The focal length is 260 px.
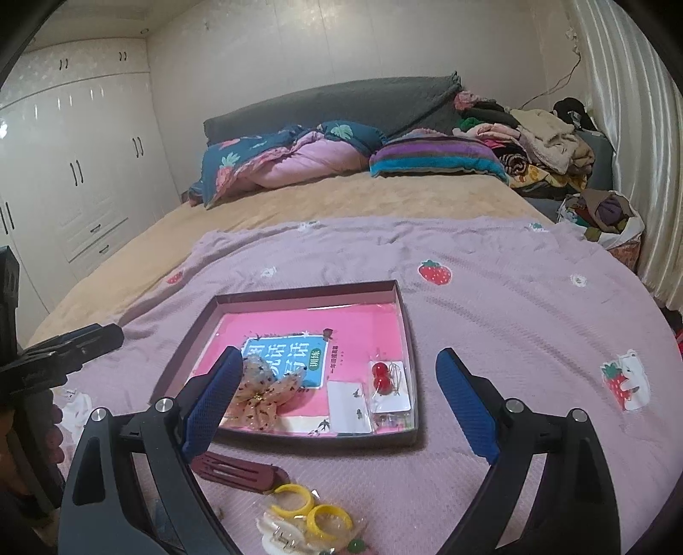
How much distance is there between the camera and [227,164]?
1.16 meters

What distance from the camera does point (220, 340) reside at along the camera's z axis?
0.37 metres

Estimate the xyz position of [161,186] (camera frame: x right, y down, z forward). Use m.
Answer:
(-1.907, -1.007, 2.197)

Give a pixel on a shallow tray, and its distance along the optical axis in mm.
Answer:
(408, 337), 282 mm

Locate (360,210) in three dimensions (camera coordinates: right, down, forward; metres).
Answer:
(0.061, -0.206, 0.756)

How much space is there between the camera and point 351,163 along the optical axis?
3.958 ft

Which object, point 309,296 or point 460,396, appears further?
point 309,296

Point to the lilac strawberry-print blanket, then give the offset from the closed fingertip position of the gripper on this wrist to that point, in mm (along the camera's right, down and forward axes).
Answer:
[504,308], offset (231, 2, 186)

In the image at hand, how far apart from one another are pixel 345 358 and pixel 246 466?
0.17 meters

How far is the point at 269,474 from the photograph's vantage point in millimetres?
179

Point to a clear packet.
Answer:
[314,510]

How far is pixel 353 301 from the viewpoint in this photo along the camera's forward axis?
390 millimetres

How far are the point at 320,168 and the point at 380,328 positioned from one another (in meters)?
1.06

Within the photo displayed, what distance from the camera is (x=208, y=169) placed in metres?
1.21

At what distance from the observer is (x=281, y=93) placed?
177.4 cm

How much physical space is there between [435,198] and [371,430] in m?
0.73

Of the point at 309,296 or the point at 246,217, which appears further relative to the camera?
the point at 246,217

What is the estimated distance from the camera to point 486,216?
58.7cm

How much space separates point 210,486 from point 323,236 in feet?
1.74

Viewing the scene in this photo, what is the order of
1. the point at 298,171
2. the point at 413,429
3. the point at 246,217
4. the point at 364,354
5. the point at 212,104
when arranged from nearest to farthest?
the point at 413,429 < the point at 364,354 < the point at 246,217 < the point at 298,171 < the point at 212,104
